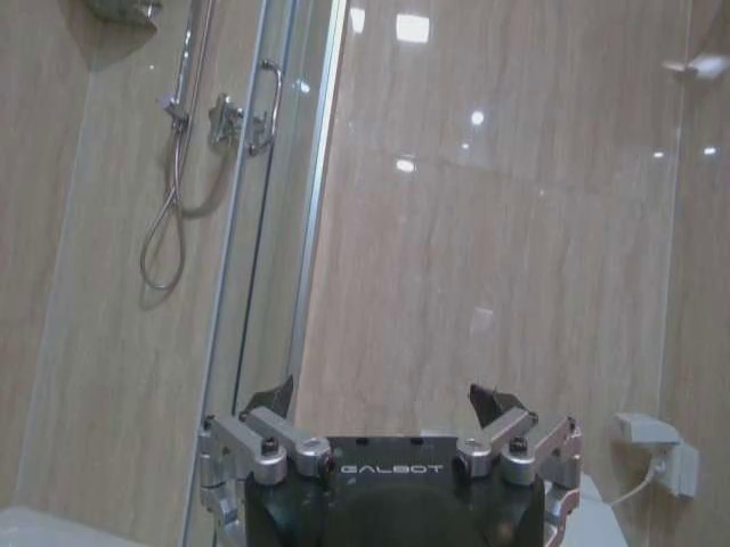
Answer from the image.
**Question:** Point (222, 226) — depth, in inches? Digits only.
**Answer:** 46.2

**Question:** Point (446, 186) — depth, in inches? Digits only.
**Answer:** 46.0

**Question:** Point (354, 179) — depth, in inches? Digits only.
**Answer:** 46.8

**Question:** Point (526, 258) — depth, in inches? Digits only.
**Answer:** 44.6

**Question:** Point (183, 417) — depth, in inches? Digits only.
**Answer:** 44.9

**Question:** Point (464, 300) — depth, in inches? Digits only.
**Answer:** 44.2

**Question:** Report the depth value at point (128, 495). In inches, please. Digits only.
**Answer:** 44.5

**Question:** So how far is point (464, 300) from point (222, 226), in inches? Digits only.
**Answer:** 30.4

